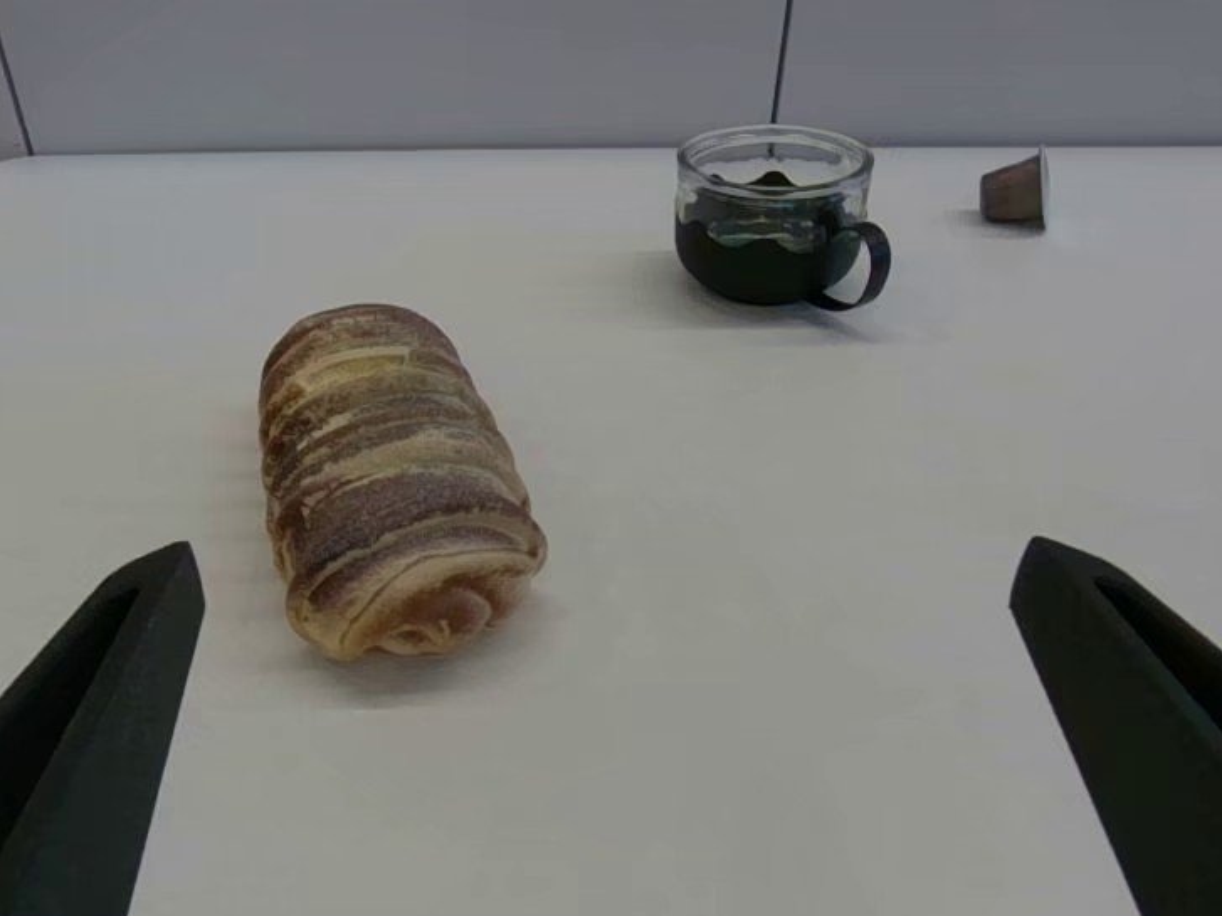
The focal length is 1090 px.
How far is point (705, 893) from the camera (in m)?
0.232
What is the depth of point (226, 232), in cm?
50.6
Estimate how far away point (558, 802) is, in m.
0.251
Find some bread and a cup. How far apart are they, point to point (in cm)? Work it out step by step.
Bread: at (409, 543), depth ≈ 26.3 cm
Cup: at (774, 229), depth ≈ 41.0 cm
Gap in the image plane ≈ 17.7 cm
Depth gap = 41.0 − 26.3 = 14.7 cm
Distance = √(gap in the image plane² + depth gap²) = √(17.7² + 14.7²) = 23.0 cm
